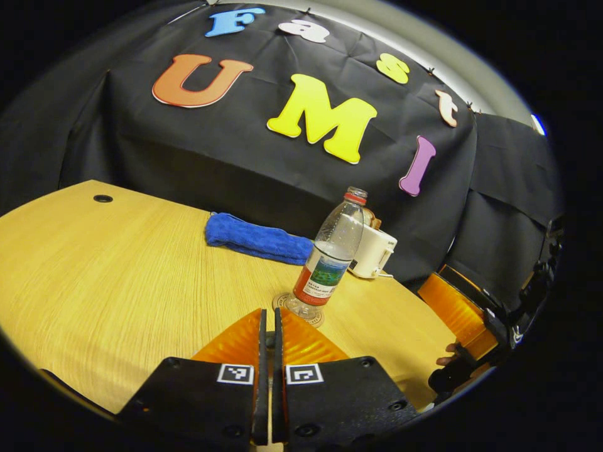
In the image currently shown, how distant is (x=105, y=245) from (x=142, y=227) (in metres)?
0.118

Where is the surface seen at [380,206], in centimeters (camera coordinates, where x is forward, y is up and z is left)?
(73.6, 8.4, -31.2)

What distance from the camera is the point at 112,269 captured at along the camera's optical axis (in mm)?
163

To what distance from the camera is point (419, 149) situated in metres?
0.696

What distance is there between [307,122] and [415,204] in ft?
1.921

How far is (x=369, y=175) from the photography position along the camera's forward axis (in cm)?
68.1

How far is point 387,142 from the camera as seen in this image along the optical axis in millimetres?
663

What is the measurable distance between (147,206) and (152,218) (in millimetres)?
72

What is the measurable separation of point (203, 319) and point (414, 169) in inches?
34.84

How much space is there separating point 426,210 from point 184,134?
0.978 meters

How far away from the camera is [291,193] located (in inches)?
24.00

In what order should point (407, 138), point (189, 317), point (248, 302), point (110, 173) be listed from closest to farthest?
1. point (189, 317)
2. point (248, 302)
3. point (110, 173)
4. point (407, 138)

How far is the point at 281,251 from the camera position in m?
0.454

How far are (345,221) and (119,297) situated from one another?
279mm

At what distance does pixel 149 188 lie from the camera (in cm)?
45.6

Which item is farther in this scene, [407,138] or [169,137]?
[407,138]

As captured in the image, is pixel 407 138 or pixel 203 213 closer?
pixel 203 213

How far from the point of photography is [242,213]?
0.584 metres

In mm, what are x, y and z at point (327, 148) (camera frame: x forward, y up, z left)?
(608, 288, -93)

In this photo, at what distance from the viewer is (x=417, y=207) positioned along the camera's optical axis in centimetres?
76.9

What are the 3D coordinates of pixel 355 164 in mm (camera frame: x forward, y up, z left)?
(652, 244, -194)

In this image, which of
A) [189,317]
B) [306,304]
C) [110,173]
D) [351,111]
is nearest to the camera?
[189,317]

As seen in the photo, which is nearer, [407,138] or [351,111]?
[351,111]
